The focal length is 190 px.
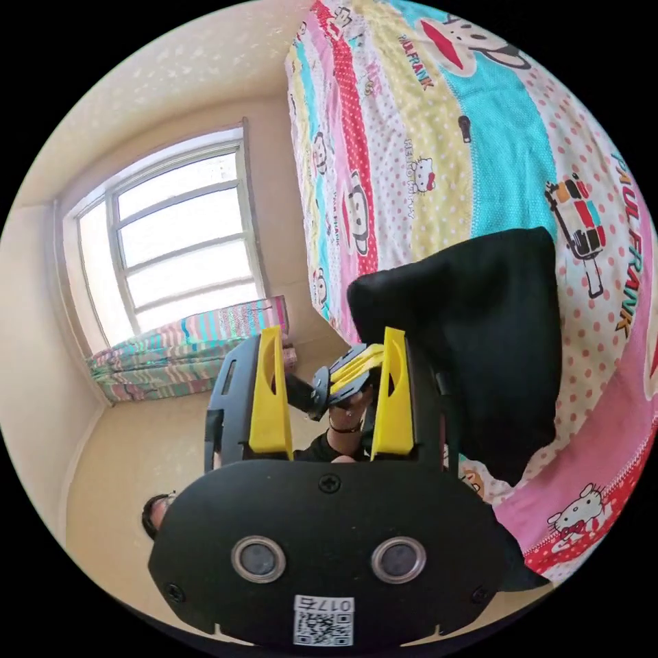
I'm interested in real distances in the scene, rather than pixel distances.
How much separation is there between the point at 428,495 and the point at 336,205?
1.936 ft

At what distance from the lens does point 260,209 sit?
1024 millimetres

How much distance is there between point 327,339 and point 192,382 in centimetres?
121.8

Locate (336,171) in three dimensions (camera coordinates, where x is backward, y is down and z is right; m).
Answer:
(-0.402, -0.441, 0.019)

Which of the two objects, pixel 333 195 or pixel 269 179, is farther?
pixel 269 179

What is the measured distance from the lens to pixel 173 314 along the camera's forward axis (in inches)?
49.95

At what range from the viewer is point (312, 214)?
2.248ft

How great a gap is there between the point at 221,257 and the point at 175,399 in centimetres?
126.4

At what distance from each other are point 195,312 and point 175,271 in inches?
14.60

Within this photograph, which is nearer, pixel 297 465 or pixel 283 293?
pixel 297 465

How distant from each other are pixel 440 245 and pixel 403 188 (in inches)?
4.34

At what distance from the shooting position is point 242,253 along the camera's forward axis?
129.9 cm

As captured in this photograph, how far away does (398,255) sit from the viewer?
11.75 inches

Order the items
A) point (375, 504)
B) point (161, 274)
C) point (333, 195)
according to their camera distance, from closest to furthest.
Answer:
1. point (375, 504)
2. point (333, 195)
3. point (161, 274)

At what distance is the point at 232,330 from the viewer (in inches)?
47.89

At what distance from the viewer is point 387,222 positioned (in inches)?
11.57

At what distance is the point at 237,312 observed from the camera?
1.213m

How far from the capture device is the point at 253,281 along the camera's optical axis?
4.570ft

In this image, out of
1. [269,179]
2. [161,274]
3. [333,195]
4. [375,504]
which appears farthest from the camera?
[161,274]

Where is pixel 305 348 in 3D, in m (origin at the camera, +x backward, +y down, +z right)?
(-1.592, 0.100, -0.203)

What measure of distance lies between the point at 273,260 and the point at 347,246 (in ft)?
2.853

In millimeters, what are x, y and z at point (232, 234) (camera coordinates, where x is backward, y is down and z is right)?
(-1192, -750, -711)

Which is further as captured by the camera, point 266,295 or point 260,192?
point 266,295
